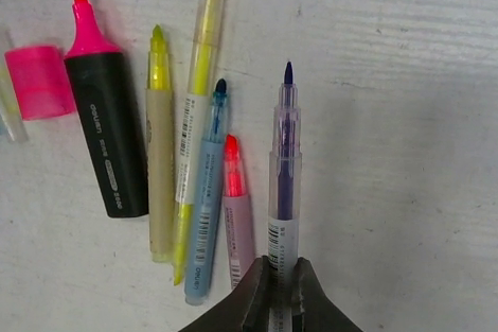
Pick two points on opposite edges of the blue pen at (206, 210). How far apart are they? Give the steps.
True size ≈ 10.6 cm
Edges: (194, 304), (223, 79)
Apparent size = √((223 − 194)² + (304 − 79)²) = 227 px
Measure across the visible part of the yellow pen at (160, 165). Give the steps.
True size ≈ 10.6 cm
Edges: (158, 25), (162, 262)
Apparent size = √((162 − 158)² + (262 − 25)²) = 237 px
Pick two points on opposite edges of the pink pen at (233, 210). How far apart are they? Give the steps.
True size ≈ 1.2 cm
Edges: (223, 212), (250, 209)
Apparent size = √((250 − 223)² + (212 − 209)²) = 27 px
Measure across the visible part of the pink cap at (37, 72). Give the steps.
True size ≈ 3.2 cm
Edges: (30, 45), (50, 117)
Apparent size = √((50 − 30)² + (117 − 45)²) = 75 px
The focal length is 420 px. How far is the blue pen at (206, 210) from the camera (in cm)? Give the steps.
Depth = focal length × true size / apparent size = 420 × 10.6 / 227 = 19.6 cm
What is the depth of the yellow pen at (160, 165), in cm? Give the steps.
Depth = focal length × true size / apparent size = 420 × 10.6 / 237 = 18.8 cm
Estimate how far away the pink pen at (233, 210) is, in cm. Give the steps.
Depth = focal length × true size / apparent size = 420 × 1.2 / 27 = 18.7 cm
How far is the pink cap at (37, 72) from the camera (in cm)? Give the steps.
Depth = focal length × true size / apparent size = 420 × 3.2 / 75 = 17.9 cm
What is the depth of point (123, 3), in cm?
17.9
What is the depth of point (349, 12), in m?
0.155
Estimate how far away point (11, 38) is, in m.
0.201
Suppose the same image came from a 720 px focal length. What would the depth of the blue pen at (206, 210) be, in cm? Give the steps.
Depth = focal length × true size / apparent size = 720 × 10.6 / 227 = 33.6 cm
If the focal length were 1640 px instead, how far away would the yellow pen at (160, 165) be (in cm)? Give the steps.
Depth = focal length × true size / apparent size = 1640 × 10.6 / 237 = 73.4 cm
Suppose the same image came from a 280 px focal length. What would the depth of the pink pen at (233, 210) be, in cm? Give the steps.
Depth = focal length × true size / apparent size = 280 × 1.2 / 27 = 12.4 cm
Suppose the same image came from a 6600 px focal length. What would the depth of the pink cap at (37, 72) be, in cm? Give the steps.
Depth = focal length × true size / apparent size = 6600 × 3.2 / 75 = 281.6 cm
